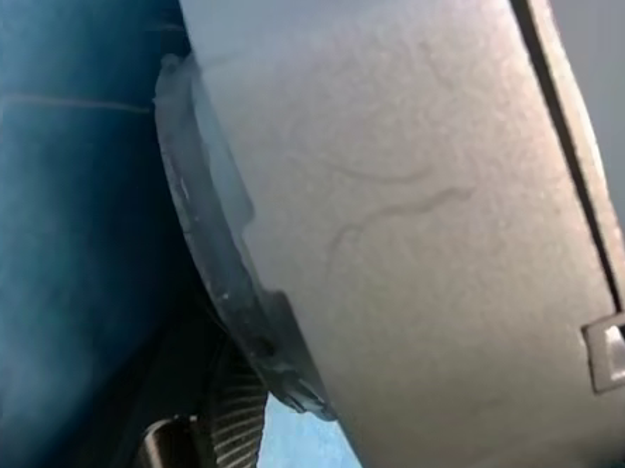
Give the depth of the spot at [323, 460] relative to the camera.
Roughly 5.9 inches
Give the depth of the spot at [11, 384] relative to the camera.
Roughly 2.8 inches
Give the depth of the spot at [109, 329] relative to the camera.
Roughly 3.2 inches
